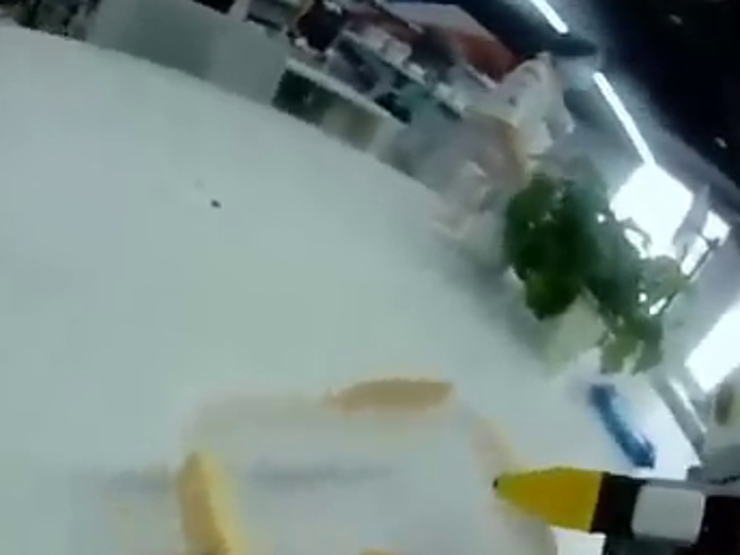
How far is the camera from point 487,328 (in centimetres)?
60.6

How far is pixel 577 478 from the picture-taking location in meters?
0.17

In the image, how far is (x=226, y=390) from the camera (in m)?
0.23

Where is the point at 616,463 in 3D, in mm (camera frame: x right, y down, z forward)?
(374, 247, 562)

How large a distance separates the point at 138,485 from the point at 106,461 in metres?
0.02

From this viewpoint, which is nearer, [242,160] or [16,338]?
[16,338]

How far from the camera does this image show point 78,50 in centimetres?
64.1

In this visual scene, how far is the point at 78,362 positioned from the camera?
7.32 inches

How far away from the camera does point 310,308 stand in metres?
0.36

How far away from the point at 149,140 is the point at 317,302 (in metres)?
0.27

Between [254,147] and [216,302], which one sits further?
[254,147]

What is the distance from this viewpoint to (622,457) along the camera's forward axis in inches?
23.97

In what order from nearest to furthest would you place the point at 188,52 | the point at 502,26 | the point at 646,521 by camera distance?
the point at 646,521 → the point at 188,52 → the point at 502,26

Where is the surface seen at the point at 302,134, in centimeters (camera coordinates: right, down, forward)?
(-12.8, -29.5, 90.3)

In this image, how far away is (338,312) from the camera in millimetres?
384

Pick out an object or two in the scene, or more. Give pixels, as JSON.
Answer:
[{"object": "clear container", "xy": [358, 500]}]

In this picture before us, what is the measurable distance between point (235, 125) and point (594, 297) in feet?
2.01

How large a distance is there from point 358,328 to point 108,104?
1.391 feet
